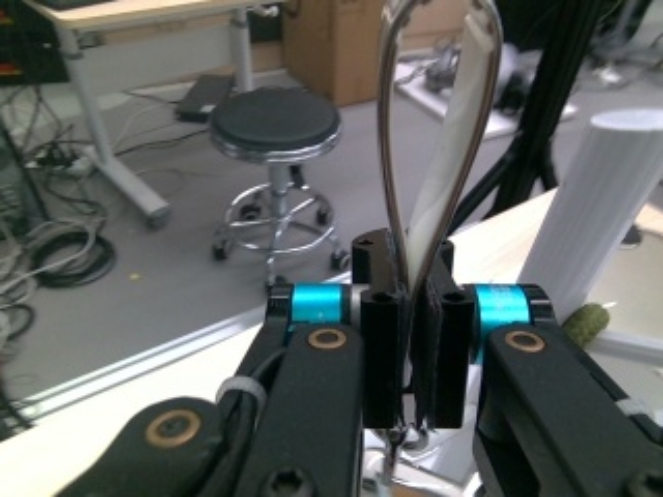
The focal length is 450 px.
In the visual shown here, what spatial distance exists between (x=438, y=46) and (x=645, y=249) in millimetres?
2907

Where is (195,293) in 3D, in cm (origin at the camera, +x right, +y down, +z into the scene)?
(-36.7, 12.1, 124.3)

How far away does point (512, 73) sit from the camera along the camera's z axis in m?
2.105

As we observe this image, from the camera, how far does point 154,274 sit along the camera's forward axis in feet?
4.241

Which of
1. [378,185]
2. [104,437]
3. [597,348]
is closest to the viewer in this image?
[597,348]

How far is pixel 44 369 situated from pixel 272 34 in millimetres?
1966

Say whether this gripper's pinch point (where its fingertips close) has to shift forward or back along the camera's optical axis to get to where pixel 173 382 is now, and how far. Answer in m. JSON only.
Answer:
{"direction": "forward", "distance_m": 0.241}

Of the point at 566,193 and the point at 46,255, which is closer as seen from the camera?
the point at 566,193

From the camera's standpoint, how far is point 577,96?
241.4 cm

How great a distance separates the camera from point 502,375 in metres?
0.066

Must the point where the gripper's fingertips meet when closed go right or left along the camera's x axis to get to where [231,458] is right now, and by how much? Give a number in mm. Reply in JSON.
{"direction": "left", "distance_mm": 28}

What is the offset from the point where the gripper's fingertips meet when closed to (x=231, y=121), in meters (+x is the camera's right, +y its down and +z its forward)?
(-0.244, -0.300, 0.930)

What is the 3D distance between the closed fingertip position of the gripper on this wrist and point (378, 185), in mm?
1593

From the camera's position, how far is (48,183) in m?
1.574

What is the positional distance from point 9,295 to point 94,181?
54.1 cm

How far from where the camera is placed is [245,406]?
0.065 m

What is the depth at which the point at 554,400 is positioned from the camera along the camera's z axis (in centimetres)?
5.8

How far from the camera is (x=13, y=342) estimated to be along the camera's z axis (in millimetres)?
1113

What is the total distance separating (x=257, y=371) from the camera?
73mm

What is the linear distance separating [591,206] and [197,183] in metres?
1.630

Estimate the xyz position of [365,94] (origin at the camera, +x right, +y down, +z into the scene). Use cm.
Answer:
(17.0, -75.6, 219.8)

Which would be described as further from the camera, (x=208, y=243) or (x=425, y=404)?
(x=208, y=243)

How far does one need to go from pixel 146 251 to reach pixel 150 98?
1.072 metres

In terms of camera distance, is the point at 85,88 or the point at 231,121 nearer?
the point at 231,121

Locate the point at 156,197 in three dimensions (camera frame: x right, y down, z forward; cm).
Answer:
(-54.9, -16.0, 144.4)

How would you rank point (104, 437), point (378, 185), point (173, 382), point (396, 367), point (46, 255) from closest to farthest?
point (396, 367), point (104, 437), point (173, 382), point (46, 255), point (378, 185)

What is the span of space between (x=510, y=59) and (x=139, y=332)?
203.1 centimetres
